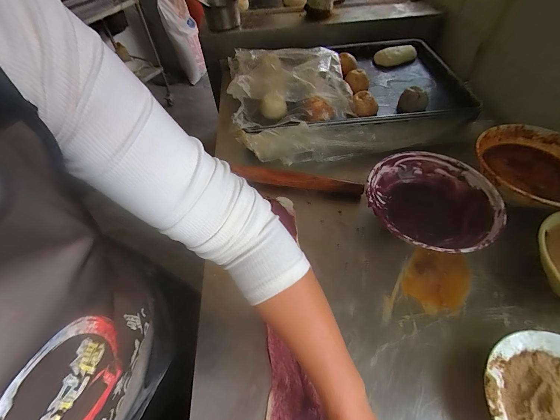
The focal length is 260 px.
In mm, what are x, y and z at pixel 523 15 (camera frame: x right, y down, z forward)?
(588, -469, 629)

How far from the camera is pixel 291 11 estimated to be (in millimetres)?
920

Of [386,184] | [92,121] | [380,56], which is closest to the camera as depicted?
[92,121]

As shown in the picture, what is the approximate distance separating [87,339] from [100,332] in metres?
0.011

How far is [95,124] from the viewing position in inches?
6.59

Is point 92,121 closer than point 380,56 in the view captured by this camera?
Yes

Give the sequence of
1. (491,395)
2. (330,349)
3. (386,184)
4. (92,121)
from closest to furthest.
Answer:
(92,121) → (330,349) → (491,395) → (386,184)

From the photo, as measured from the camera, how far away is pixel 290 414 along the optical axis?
0.353 metres

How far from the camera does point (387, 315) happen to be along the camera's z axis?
1.385 ft

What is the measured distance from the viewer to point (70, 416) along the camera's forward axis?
0.598ft

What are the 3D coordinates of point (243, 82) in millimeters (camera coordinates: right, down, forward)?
(-92, -326, 669)

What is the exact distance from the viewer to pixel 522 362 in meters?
0.346

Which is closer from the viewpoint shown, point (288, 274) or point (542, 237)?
point (288, 274)

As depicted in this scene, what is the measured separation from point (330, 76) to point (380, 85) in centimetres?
17.1

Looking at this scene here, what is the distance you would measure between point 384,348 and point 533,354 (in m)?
0.186

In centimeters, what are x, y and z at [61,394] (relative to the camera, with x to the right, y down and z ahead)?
(-14.4, 12.2, 17.3)

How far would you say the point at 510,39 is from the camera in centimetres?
68.8

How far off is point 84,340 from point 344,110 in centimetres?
62.5

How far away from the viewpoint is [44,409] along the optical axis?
0.164 metres

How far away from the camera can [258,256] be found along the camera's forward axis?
24.7 centimetres

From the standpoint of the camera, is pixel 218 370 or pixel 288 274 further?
pixel 218 370

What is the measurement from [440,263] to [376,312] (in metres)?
0.159

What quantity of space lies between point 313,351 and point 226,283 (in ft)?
0.738
